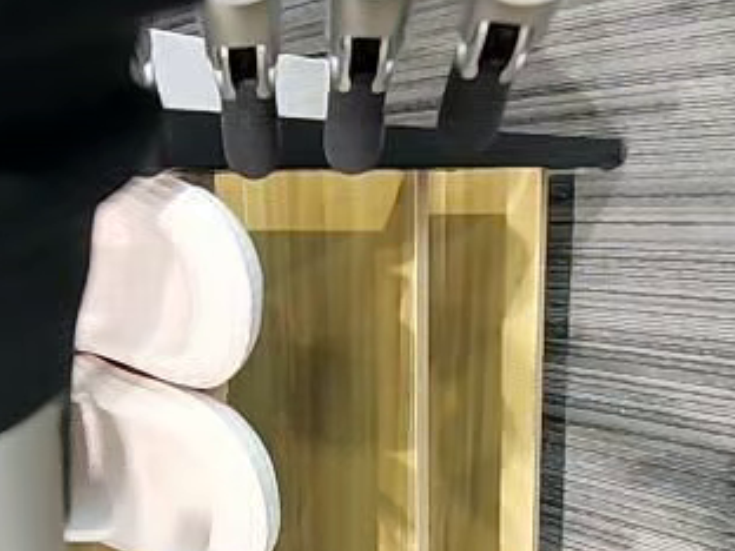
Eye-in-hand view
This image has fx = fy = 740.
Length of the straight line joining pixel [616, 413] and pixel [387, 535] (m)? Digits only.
0.296
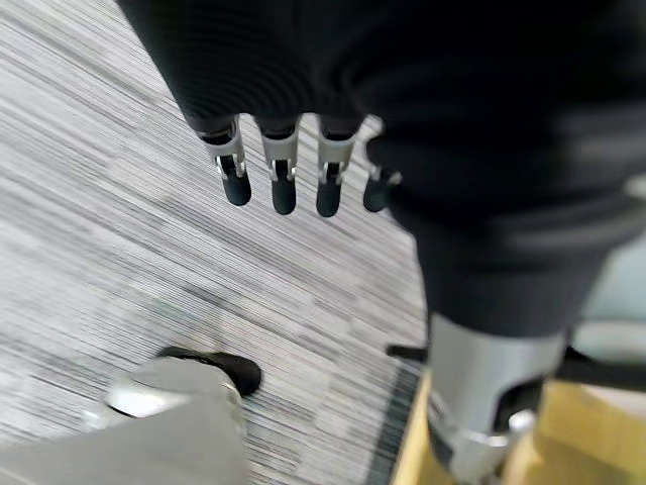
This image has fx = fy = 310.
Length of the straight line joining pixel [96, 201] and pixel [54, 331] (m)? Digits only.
0.211
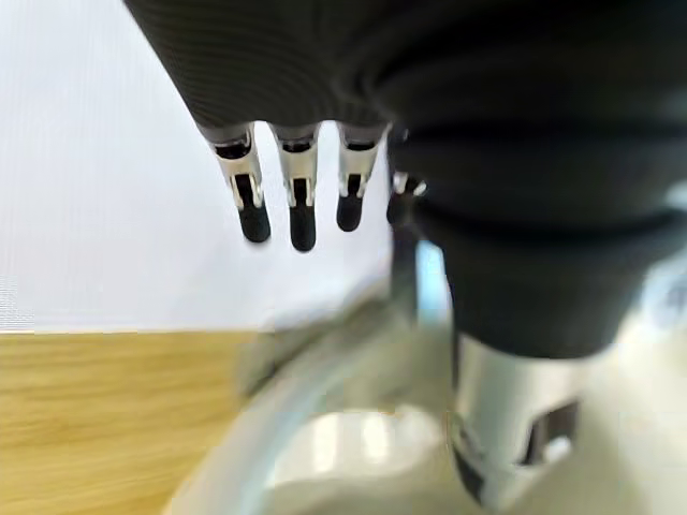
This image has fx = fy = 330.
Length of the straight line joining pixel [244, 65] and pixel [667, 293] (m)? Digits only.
0.143
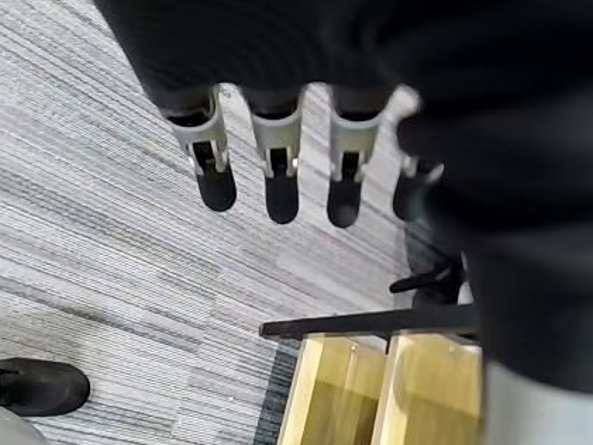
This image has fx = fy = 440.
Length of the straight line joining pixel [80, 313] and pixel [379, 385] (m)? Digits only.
0.450
